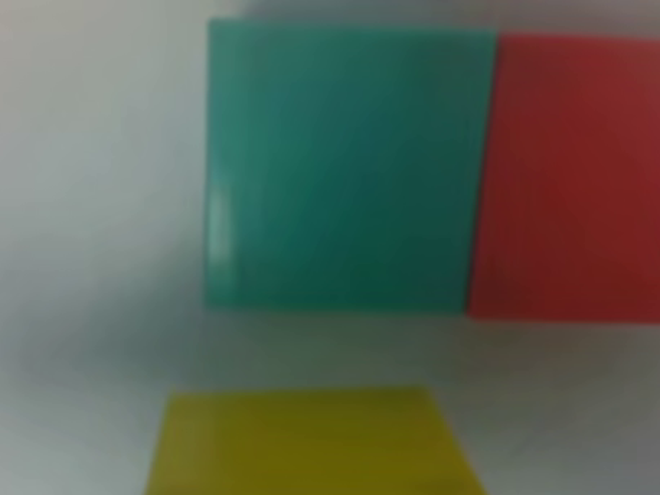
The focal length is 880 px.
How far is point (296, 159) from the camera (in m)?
0.132
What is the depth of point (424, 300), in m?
0.136
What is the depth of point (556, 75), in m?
0.128
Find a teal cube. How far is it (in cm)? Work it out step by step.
Location: (346, 130)
Opposite edges: (208, 162), (480, 173)
Apparent span = √((480 − 208)² + (173 − 162)²) = 272 px
Actual span ≈ 4.1 cm
Depth = focal length × actual span ÷ apparent span = 880 × 4.1 ÷ 272 = 13.3 cm
